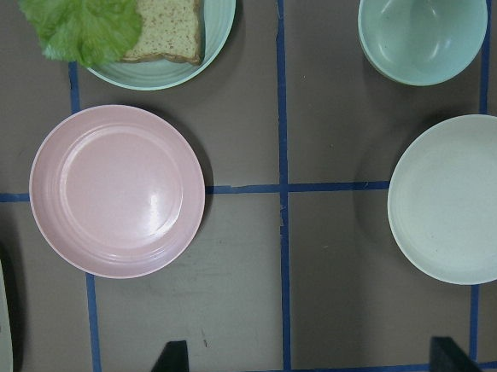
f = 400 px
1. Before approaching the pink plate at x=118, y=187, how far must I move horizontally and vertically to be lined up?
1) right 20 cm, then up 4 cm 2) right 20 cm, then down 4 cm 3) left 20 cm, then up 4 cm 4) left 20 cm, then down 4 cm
3
